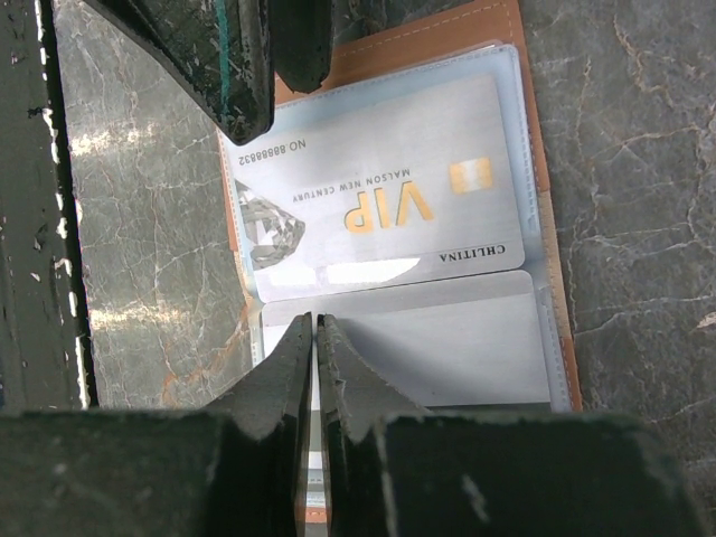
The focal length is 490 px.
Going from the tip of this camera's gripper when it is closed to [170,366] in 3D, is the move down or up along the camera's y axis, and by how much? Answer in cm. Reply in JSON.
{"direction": "down", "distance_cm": 2.3}

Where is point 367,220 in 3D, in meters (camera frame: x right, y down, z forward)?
(0.003, -0.014, 0.147)

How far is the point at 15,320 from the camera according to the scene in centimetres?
21.9

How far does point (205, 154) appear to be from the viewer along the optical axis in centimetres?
17.8

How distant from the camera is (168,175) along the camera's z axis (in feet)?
0.603

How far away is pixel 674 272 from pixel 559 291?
0.094 feet

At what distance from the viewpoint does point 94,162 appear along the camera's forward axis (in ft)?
0.639

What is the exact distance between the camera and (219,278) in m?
0.181

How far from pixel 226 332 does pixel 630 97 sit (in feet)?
0.493

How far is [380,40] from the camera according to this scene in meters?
0.152

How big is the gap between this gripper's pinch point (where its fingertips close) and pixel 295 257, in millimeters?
23

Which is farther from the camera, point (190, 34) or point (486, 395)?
point (486, 395)

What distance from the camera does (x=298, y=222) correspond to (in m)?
0.154

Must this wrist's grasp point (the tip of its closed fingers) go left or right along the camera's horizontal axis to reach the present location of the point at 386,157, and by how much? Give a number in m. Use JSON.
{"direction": "right", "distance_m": 0.022}

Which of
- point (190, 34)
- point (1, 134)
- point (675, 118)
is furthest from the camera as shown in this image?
point (1, 134)

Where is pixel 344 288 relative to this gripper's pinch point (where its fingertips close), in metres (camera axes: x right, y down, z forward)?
(0.009, -0.011, 0.001)

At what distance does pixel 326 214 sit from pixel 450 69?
5.4 centimetres

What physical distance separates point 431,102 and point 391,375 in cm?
8.0

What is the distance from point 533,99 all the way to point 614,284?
5.7 cm

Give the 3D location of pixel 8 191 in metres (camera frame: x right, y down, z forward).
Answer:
(-0.162, -0.036, 0.211)

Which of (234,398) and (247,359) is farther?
(247,359)

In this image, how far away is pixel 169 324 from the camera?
191 millimetres

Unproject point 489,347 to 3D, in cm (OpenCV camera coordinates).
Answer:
(3.6, 2.2, 13.8)

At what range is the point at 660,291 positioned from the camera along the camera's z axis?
13.9 cm

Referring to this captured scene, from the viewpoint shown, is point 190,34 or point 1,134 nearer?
point 190,34

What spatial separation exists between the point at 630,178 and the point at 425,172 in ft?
0.182

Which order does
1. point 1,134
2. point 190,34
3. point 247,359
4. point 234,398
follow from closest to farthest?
point 234,398
point 190,34
point 247,359
point 1,134
